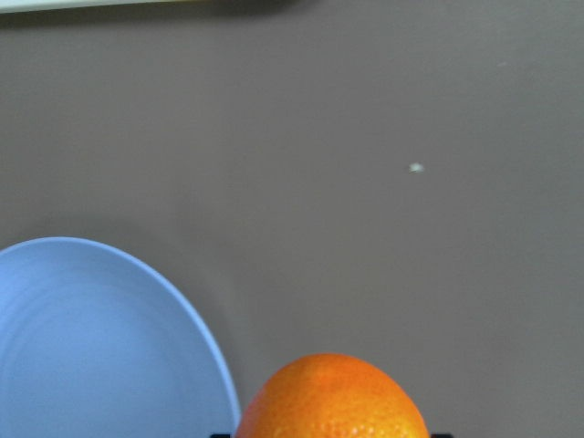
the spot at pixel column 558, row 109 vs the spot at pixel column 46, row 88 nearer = The spot at pixel column 558, row 109.
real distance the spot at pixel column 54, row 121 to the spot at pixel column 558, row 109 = 12.2 inches.
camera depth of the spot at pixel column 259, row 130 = 10.0 inches.
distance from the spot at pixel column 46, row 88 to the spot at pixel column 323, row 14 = 7.7 inches.
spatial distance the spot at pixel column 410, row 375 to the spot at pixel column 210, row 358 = 4.4 inches.
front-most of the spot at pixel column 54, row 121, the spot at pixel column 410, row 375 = The spot at pixel column 410, row 375.
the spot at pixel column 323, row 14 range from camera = 9.7 inches.
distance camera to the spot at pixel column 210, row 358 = 9.5 inches.
